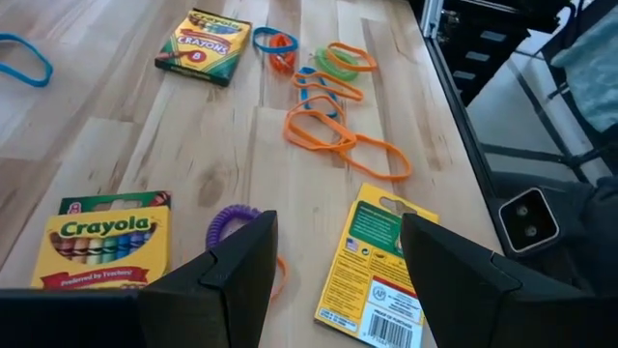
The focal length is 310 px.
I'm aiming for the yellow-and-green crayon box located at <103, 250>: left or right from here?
left
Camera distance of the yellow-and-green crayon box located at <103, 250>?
approx. 192 mm
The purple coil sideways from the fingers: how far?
left 63 mm
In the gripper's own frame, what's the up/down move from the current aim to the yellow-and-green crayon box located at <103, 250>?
down 53 mm
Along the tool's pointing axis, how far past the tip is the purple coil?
approx. 111 mm
